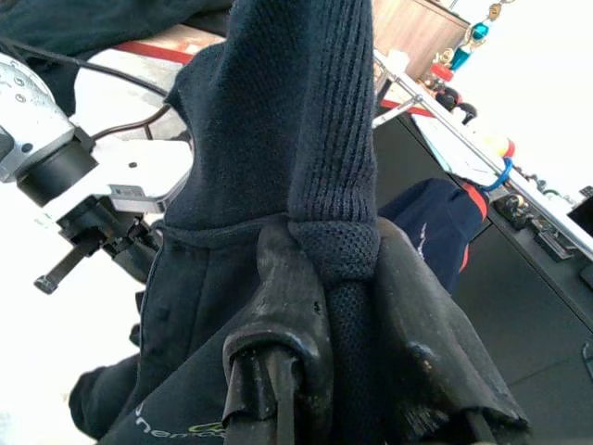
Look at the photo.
The offset in depth of the surface at x=261, y=199 relative to the surface at x=346, y=66 is 49 millimetres.
Relative to the camera, the surface at x=298, y=232 sits at a depth of 72 millimetres.
By my estimate, the surface at x=475, y=191 is 662 millimetres from the camera.
Between the surface at x=442, y=118 and the surface at x=143, y=252, the one that comes first in depth is the surface at x=143, y=252.
